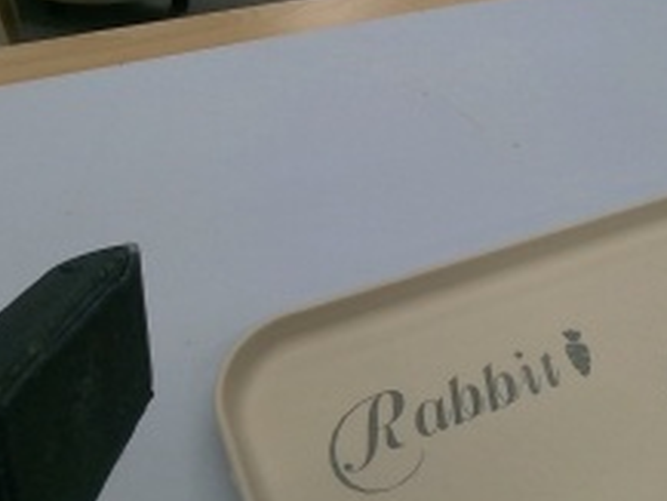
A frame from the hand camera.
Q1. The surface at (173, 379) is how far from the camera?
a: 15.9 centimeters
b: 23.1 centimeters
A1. b

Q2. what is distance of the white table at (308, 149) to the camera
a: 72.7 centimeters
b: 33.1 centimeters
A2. b

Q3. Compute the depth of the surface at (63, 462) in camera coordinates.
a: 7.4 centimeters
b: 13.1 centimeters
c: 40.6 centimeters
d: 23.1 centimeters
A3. a

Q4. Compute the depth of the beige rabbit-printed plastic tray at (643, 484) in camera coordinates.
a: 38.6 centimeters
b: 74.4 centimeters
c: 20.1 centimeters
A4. c

